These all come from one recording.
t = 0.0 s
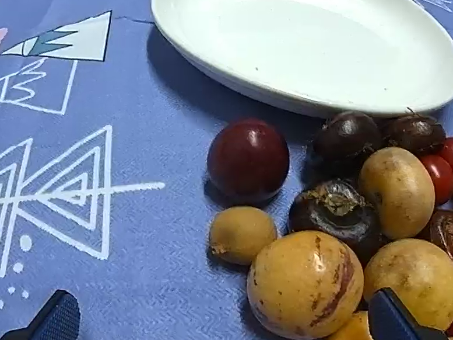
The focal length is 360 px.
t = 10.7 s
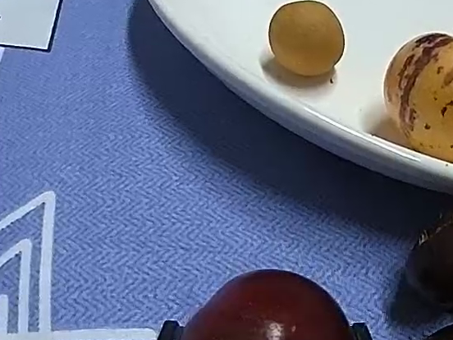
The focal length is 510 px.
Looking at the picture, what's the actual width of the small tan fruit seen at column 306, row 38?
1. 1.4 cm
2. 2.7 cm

2

